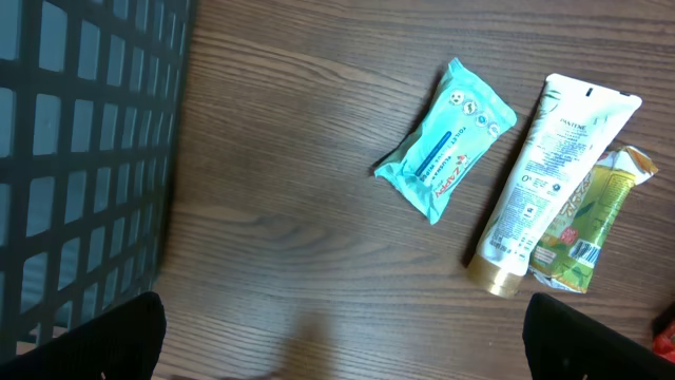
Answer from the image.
**Question:** How far should I advance the hand so its fingertips are level with the soft teal pouch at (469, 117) in m?
**Answer:** 0.232 m

**Question:** Is the white tube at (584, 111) left or right of the gripper, and by how much in m?
**Answer:** 0.224 m right

**Question:** State the lateral offset of the soft teal pouch with respect to the gripper tips. In m, please.
**Answer:** 0.117 m right

**Question:** How far does the TCP still need to travel forward to reach the level of the green tea packet at (565, 252) in m?
**Answer:** 0.178 m

**Question:** Left or right: where is the green tea packet at (565, 252) relative to the jaws?
**Answer:** right

**Question:** How far ahead, along the approach direction, is the white tube from the gripper fingers in m?
**Answer:** 0.239 m

